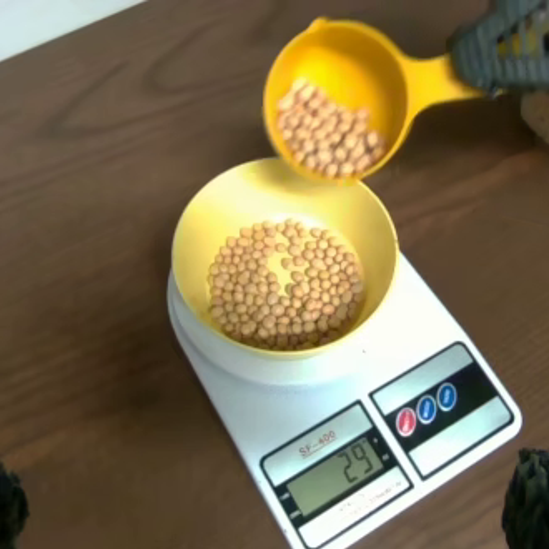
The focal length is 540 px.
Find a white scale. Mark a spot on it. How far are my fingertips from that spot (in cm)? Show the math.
Where the fingertips would meet: pixel (260, 490), depth ≈ 9.5 cm
White scale: pixel (365, 421), depth ≈ 30.6 cm
Ahead = object depth - fingertip depth = 30.6 - 9.5 = 21.1 cm
Right of the fingertips ≈ 5.7 cm
Down from the fingertips ≈ 3.5 cm
Distance = sqrt(ahead^2 + right^2 + down^2) = sqrt(21.1^2 + 5.7^2 + 3.5^2) = 22.1 cm
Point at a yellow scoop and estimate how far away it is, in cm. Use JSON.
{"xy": [341, 55], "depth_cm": 22.5}
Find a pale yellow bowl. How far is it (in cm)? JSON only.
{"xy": [257, 192], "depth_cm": 32.0}
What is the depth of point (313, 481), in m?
0.294
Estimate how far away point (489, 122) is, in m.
0.428
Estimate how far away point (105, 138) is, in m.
0.433
